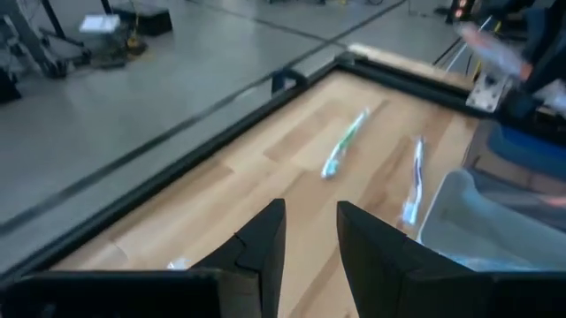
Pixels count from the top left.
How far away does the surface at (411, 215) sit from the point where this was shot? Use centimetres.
36.8

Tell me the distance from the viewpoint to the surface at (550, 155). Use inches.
18.2

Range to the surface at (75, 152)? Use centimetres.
168.2

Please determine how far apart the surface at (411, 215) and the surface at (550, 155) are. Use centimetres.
29.7

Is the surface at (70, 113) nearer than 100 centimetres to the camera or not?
No.

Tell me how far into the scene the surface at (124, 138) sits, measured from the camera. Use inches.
70.3

